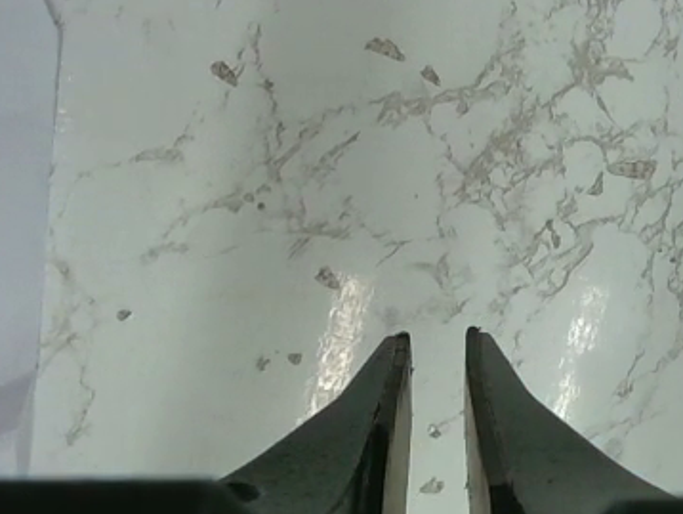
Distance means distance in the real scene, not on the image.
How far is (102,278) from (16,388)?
0.05m

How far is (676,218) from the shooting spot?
1.104ft

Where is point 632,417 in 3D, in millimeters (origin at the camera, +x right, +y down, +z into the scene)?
(140, 78, 345)

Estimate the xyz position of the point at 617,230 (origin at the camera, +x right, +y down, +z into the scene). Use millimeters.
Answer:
(126, -12, 329)

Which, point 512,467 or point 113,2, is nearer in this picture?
point 512,467

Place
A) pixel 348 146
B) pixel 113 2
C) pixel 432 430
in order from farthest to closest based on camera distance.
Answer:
pixel 432 430
pixel 348 146
pixel 113 2

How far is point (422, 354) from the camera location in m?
0.31

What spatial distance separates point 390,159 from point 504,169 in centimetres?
5.1

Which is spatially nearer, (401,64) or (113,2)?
(113,2)

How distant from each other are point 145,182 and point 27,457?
0.345 feet

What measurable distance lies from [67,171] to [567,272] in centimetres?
20.4

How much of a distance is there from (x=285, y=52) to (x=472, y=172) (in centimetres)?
8.9

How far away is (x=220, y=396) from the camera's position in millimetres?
293

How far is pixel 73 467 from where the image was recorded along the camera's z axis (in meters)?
0.28

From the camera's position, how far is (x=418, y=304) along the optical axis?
0.31 metres

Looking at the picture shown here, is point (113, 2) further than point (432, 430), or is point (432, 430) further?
point (432, 430)

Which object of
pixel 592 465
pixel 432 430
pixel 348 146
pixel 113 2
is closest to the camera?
pixel 592 465

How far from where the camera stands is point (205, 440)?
0.964ft

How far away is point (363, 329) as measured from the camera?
304 millimetres

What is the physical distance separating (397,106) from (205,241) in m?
0.09

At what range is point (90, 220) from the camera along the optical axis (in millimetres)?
272

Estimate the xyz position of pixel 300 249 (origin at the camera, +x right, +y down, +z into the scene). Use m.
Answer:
(-0.015, -0.003, 0.293)

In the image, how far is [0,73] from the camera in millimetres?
258
